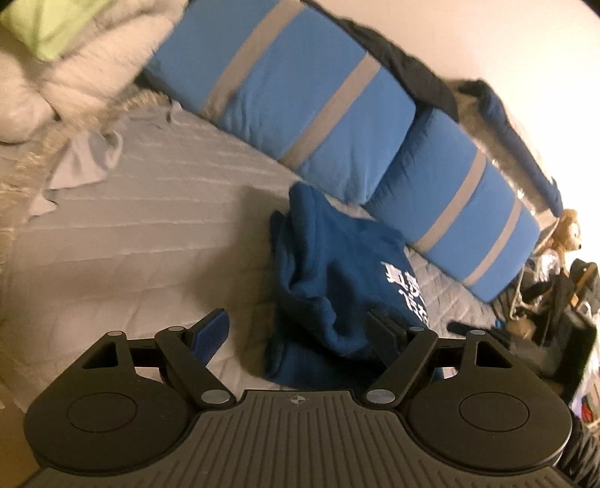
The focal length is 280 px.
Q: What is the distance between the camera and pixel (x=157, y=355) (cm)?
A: The camera is 8.3cm from pixel (x=157, y=355).
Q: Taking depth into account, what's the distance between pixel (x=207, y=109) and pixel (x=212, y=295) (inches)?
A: It comes to 15.0in.
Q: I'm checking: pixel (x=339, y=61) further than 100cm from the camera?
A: Nope.
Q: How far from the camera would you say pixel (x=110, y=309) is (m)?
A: It's roughly 0.194m from the lens.
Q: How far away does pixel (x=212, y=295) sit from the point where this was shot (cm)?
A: I'd estimate 27.0cm.
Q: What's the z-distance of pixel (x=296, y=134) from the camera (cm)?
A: About 50.1cm.
